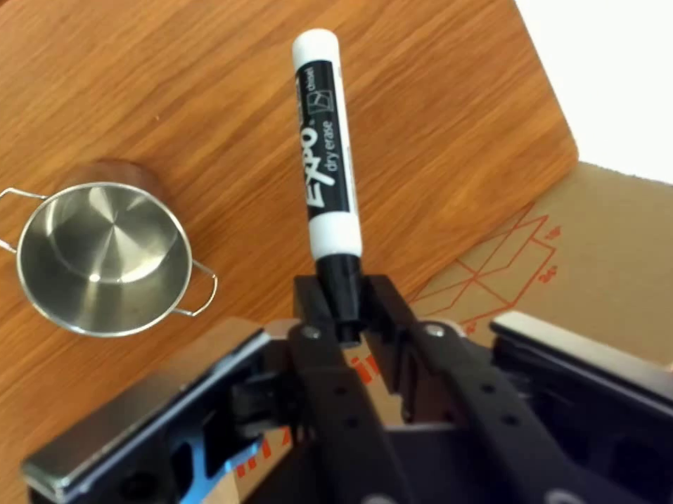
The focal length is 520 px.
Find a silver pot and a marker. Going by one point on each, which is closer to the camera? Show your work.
Silver pot: pixel (105, 260), depth ≈ 36.1 cm
Marker: pixel (335, 239), depth ≈ 16.2 cm
Comparison: 16.2 < 36.1
Answer: marker
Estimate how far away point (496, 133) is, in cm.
39.6
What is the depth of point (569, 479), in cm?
7.4
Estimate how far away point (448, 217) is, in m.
0.41
